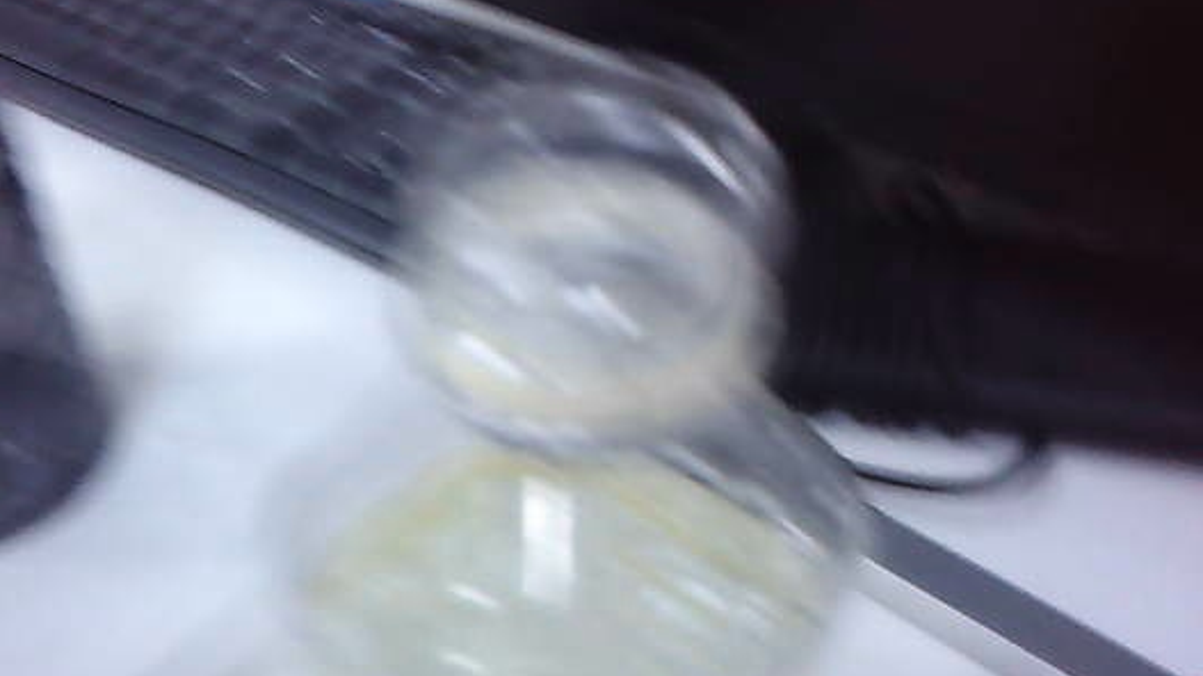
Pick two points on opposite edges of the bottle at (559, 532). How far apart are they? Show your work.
Physical size: about 13.1 cm
Endpoints: (356, 463), (821, 621)
Size in the image = sqrt((821 - 356)^2 + (621 - 463)^2) = 491 px
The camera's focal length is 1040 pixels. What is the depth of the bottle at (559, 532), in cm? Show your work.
Depth = focal length * physical size / size in the image = 1040 * 13.1 / 491 = 27.7 cm
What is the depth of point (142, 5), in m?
0.46
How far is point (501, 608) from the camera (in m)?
0.26
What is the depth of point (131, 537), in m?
0.28
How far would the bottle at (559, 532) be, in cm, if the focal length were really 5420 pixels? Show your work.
Depth = focal length * physical size / size in the image = 5420 * 13.1 / 491 = 144.6 cm
